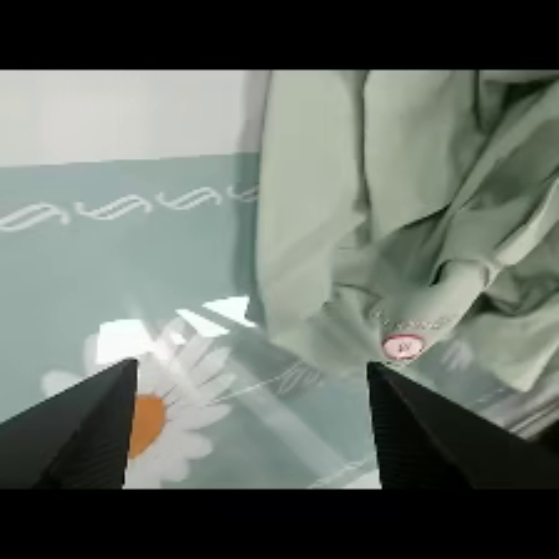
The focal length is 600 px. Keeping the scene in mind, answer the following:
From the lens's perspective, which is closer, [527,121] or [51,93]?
[51,93]

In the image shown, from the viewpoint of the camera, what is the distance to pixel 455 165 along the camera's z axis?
35.0cm

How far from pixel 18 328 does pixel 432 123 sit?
0.239 meters

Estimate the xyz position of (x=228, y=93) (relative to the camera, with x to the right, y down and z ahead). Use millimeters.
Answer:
(-13, -81, 249)

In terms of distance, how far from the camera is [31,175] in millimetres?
212

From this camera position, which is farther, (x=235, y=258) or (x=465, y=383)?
(x=465, y=383)

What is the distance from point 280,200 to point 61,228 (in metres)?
0.109

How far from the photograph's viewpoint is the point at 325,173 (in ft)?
0.997

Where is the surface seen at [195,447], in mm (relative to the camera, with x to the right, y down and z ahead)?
(-35, 87, 326)

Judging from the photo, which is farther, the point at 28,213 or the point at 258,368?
the point at 258,368

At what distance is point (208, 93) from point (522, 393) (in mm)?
514

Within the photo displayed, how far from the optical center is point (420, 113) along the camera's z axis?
1.056ft

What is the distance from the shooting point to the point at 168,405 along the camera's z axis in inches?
11.76

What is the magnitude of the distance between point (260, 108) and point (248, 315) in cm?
10.5

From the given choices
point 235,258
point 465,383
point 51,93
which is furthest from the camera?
point 465,383

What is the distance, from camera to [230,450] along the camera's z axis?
348 mm

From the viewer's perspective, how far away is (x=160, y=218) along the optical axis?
25.2cm

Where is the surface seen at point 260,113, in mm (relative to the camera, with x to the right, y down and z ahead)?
(0, -77, 263)

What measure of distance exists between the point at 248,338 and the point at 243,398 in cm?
3.9

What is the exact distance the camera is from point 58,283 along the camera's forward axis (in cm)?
23.4

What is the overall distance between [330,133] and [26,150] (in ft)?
0.484

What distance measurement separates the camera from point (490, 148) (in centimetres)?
33.7

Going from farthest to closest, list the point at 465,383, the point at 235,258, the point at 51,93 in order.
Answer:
the point at 465,383 > the point at 235,258 > the point at 51,93
